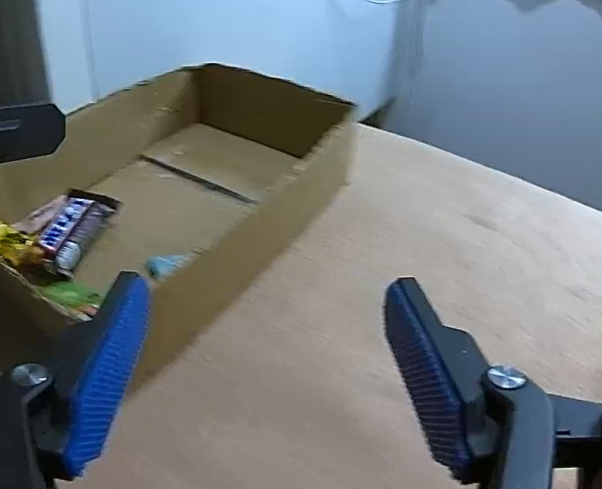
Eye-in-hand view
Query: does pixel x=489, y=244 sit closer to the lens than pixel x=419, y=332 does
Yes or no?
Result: No
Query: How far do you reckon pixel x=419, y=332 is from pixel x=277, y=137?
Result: 12.1 inches
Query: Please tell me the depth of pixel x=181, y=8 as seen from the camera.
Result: 13.8 inches
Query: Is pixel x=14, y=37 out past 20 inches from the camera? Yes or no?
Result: No
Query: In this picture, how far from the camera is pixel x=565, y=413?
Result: 2.9 inches
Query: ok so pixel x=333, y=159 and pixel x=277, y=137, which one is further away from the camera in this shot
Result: Pixel x=277, y=137
